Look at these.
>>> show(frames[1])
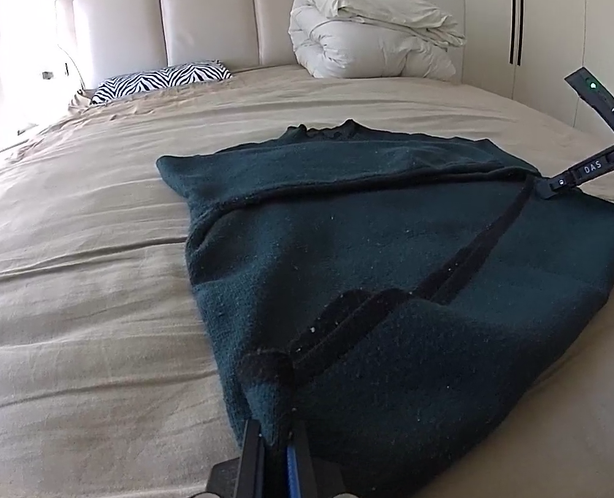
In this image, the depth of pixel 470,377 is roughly 0.15 meters.
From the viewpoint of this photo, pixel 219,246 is 0.25 meters away.
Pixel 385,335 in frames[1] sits 0.17 meters from the camera.
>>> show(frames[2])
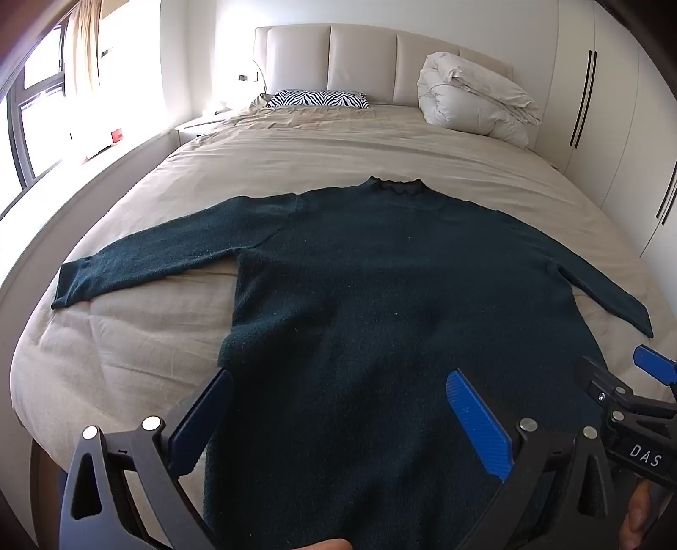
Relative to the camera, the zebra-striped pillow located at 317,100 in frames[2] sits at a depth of 1.21 meters.
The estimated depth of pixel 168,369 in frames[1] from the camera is 0.16 meters.
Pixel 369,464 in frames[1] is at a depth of 0.12 meters.
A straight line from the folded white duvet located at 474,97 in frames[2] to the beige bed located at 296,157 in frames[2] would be 1.02 meters long.
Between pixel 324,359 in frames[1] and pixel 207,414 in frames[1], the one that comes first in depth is pixel 207,414 in frames[1].
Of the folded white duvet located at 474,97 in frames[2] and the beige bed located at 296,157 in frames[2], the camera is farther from the folded white duvet.
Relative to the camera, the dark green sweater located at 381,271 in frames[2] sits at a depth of 0.29 meters.
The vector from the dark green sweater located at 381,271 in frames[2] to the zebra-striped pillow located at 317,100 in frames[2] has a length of 1.44 meters.
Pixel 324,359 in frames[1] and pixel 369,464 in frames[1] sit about 0.05 meters from each other.
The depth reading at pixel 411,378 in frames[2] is 0.20 meters.
